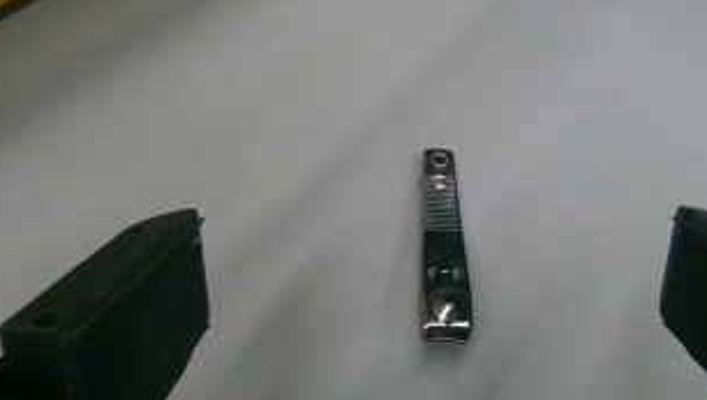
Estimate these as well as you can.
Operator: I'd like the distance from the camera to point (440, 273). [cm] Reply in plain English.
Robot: From where the picture was taken, point (440, 273) is about 12.2 cm away.
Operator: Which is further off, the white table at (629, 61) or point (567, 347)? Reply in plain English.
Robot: Of the white table at (629, 61) and point (567, 347), the more remote from the camera is the white table at (629, 61).
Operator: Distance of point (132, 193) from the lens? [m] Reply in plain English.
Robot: Seen from the camera, point (132, 193) lies at a depth of 0.145 m.
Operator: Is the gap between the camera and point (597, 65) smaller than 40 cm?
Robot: yes
